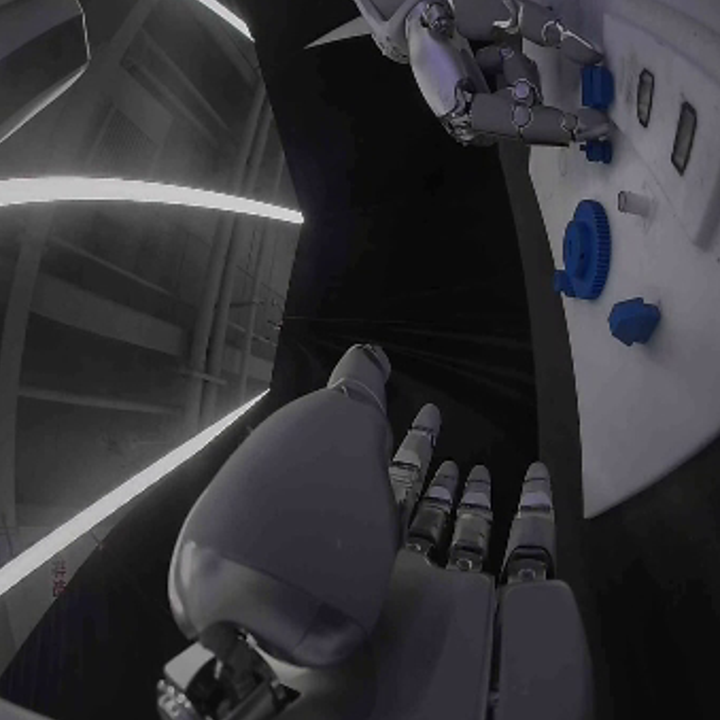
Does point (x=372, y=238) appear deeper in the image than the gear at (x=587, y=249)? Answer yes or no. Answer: yes
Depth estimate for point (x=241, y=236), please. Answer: ~241 centimetres
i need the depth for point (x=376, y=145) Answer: ~138 centimetres
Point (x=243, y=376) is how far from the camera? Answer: ~246 centimetres
